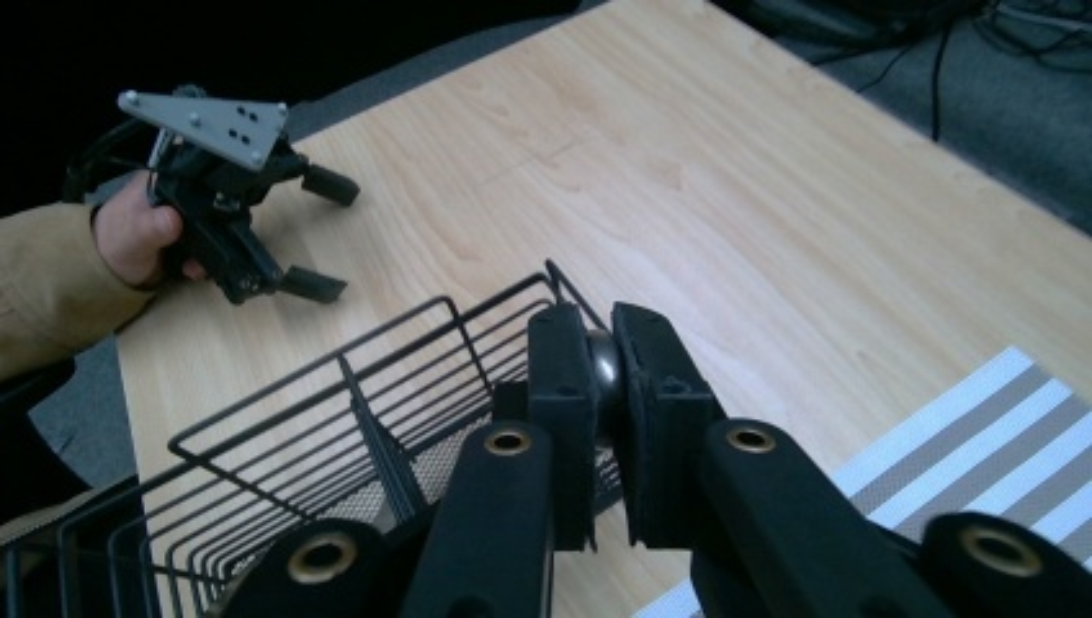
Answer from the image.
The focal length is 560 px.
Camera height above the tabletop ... 31.8cm
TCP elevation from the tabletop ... 21.9cm
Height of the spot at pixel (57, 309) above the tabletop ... 5.2cm
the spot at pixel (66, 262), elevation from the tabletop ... 7.1cm
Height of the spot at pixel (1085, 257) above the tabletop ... 0.0cm
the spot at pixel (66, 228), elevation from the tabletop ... 8.0cm
